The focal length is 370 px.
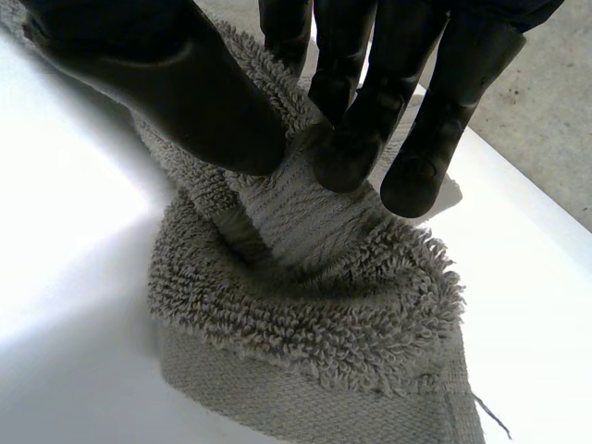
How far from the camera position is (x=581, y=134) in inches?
19.61

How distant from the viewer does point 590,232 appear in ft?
1.701

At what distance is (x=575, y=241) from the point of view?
1.540 feet

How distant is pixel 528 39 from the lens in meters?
0.506

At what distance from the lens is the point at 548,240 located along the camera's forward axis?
0.434 meters

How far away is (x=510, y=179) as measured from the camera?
50.9 cm

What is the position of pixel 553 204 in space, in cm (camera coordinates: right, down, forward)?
(37.9, -2.1, 52.5)

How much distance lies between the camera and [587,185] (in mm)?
509

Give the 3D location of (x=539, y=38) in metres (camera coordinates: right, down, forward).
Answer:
(0.341, -0.250, 0.498)

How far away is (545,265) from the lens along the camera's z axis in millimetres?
388

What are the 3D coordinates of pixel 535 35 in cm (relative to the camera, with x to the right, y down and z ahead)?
(33.6, -25.5, 50.1)

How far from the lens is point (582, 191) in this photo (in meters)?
0.514
